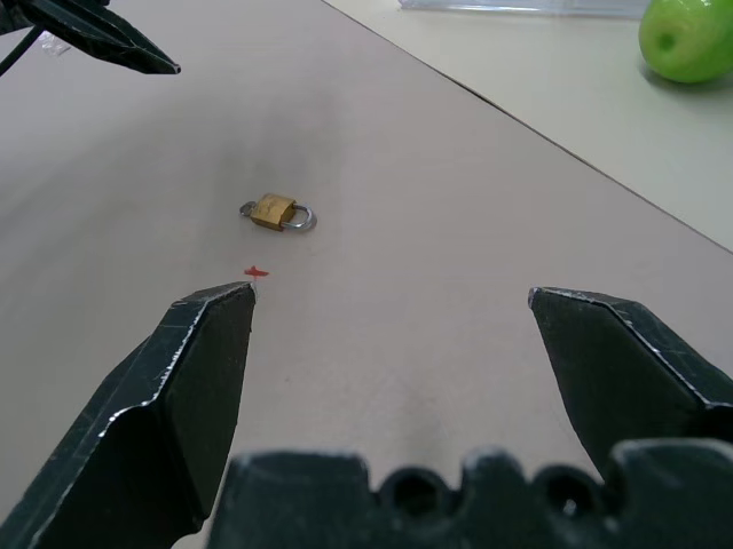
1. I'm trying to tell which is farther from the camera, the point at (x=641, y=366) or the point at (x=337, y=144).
The point at (x=337, y=144) is deeper.
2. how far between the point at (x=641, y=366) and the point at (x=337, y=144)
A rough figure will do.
It's about 29 cm.
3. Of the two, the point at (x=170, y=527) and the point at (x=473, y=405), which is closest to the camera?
That would be the point at (x=170, y=527).
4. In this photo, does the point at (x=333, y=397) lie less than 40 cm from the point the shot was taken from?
Yes.
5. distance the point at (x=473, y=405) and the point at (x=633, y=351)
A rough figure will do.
Estimated: 14 cm.
